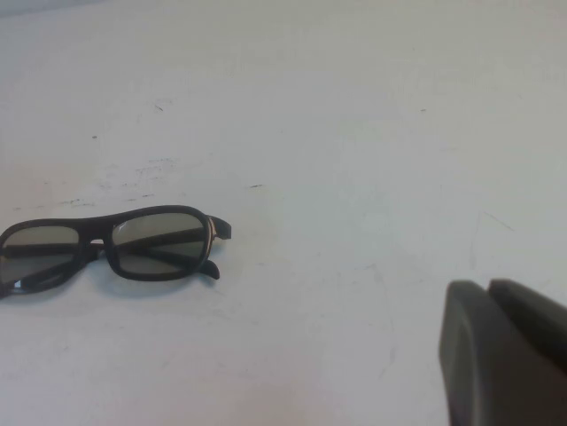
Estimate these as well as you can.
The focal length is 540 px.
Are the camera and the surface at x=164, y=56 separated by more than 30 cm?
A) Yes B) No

A)

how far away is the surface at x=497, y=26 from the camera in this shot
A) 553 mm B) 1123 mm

A)

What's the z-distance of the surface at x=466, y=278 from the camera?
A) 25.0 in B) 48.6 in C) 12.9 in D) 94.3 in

C)

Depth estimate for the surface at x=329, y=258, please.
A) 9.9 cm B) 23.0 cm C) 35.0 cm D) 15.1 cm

C)

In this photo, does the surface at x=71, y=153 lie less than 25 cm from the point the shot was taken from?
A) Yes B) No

B)

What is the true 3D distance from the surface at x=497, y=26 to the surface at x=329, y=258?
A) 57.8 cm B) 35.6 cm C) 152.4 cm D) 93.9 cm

B)

